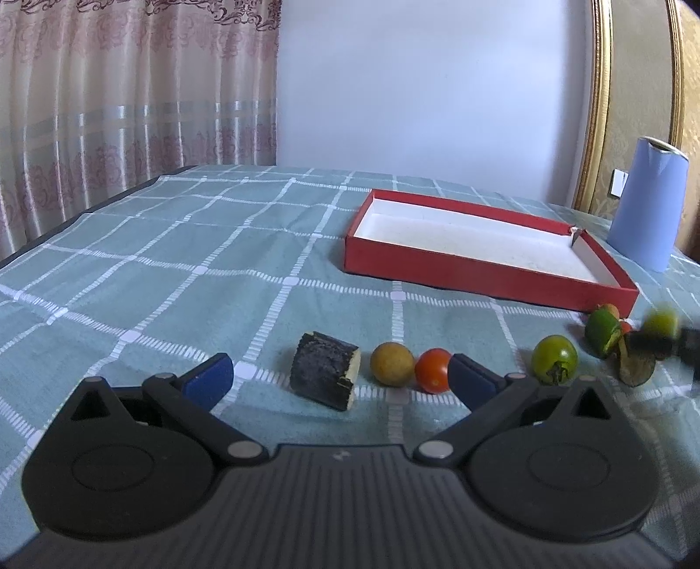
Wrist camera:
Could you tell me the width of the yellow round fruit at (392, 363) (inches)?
That'd be about 1.0 inches.
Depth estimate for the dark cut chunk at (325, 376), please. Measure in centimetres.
That's 14.9 centimetres.
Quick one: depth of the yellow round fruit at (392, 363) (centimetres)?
It's roughly 17.2 centimetres from the lens.
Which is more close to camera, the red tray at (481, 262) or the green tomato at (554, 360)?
The green tomato is closer to the camera.
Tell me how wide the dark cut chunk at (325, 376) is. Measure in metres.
Maybe 0.032 metres.
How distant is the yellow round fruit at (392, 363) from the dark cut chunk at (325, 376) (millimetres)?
About 42 millimetres, straight-line.
